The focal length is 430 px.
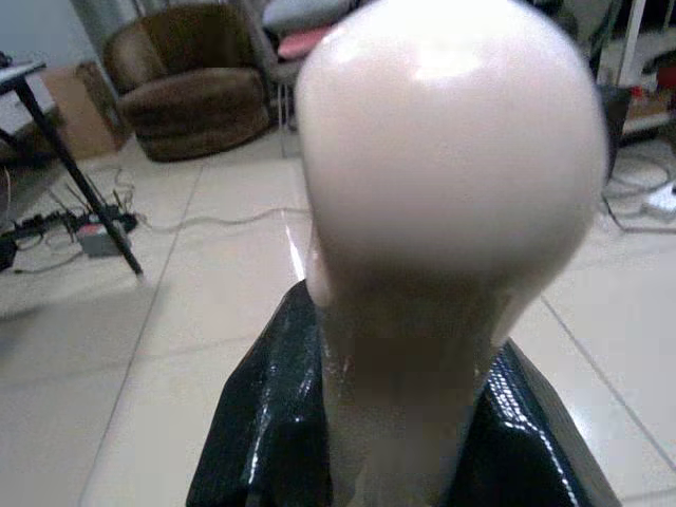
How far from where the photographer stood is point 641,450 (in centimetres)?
71.2

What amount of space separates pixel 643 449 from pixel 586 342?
21.3cm

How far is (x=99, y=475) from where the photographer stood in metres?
0.83

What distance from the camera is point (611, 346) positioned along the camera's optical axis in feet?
2.81

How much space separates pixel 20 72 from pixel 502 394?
4.182ft

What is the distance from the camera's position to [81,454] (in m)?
0.87

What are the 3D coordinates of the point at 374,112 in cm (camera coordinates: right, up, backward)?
(0.5, 1.9, -5.9)

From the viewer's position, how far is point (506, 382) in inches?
2.50

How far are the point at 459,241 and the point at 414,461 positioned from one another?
0.100 feet

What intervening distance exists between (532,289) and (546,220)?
0.54 inches

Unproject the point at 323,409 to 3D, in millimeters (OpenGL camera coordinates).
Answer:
(-2, -21, -59)

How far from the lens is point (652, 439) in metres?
0.72

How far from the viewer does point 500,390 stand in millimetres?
62

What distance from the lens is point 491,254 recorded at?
6.2 centimetres

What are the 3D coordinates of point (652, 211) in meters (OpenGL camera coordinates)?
(0.804, 0.107, -1.107)

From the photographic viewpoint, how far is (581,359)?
0.85 m
